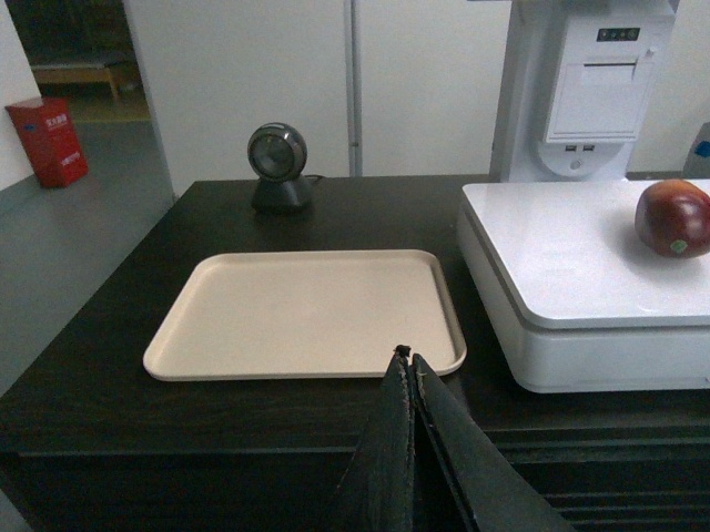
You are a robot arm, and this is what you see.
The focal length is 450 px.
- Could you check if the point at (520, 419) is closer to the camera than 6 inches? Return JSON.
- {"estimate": false}
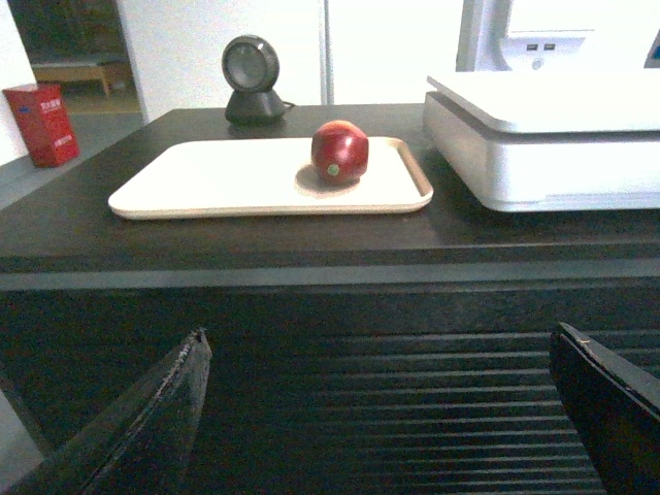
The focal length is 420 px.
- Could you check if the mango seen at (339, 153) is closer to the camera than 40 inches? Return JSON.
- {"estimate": true}
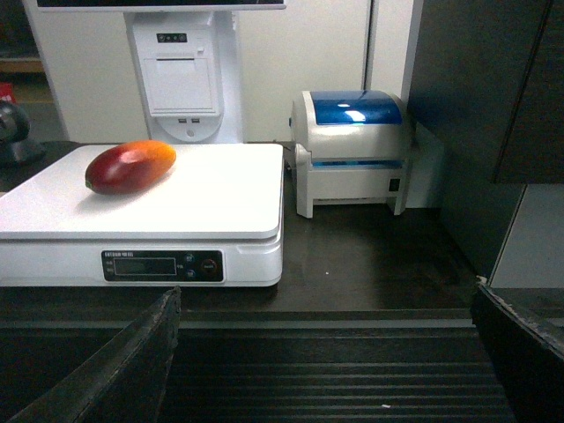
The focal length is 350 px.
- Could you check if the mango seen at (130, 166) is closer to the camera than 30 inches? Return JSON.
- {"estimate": true}
